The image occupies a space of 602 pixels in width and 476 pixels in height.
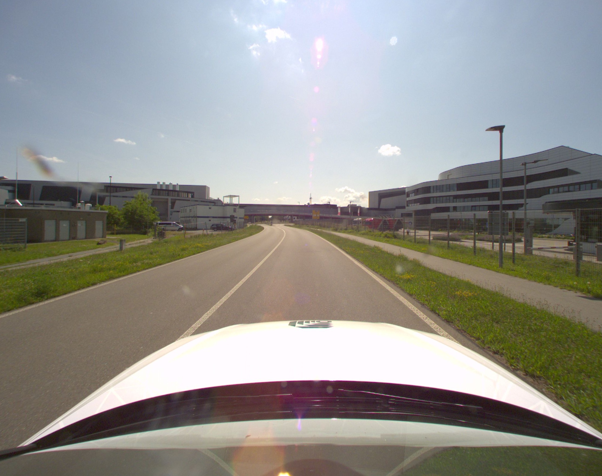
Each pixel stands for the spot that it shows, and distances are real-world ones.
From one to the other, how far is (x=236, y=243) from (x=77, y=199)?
26.9m

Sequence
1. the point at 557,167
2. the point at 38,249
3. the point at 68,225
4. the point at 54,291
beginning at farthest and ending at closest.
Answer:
the point at 557,167 → the point at 68,225 → the point at 38,249 → the point at 54,291

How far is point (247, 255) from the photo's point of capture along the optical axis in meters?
12.3

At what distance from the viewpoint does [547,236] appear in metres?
8.96

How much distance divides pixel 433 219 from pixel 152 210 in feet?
173

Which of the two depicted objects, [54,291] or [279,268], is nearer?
[54,291]

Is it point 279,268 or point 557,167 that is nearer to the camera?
point 279,268

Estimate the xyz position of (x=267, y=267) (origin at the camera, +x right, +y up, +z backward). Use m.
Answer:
(-1.11, -0.96, -9.04)

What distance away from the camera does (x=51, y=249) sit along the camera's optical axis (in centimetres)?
2244

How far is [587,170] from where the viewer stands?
59168mm

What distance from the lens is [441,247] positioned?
16391 mm

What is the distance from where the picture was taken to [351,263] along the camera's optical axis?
9.49m

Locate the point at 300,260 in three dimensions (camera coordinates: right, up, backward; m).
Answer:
(-0.02, -0.86, -10.37)

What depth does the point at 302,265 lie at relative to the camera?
922 centimetres

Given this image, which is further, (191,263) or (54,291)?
(191,263)

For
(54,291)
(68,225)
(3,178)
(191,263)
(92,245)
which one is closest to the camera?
(54,291)

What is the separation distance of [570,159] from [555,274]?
8364 centimetres

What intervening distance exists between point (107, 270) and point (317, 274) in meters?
6.51

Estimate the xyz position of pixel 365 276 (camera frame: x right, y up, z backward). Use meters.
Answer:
(1.81, -1.03, -7.40)

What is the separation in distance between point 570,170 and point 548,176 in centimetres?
622

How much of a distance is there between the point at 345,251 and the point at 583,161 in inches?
3230

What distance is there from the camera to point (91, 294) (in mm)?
6068

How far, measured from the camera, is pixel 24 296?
5491mm
